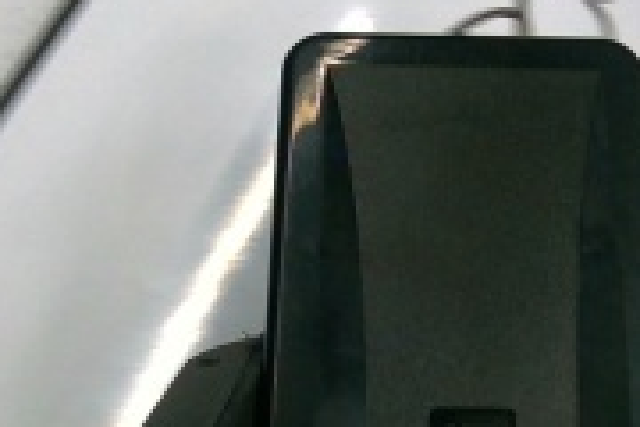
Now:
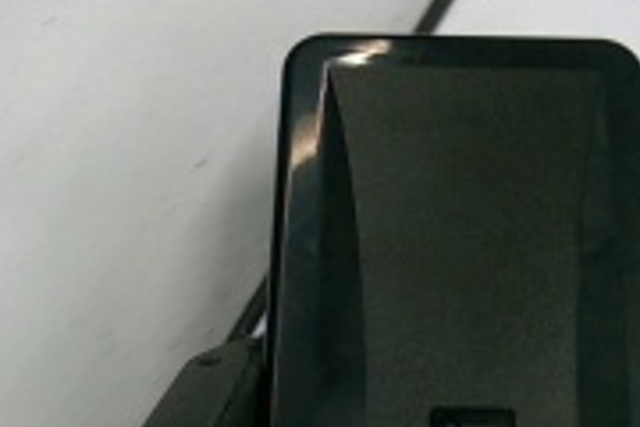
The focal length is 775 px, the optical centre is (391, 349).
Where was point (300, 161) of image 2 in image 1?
moved
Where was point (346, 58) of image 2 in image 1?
moved
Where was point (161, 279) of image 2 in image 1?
out of view
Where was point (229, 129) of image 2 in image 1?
out of view
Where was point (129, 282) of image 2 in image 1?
out of view
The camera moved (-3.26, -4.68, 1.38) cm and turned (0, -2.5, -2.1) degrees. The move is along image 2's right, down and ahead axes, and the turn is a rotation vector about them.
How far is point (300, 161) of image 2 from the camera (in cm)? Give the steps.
Same point in image 1: it moved, so can't triangulate
Estimated depth: about 8.9 cm
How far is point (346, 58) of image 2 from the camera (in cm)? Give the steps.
Same point in image 1: it moved, so can't triangulate
Estimated depth: about 9.3 cm
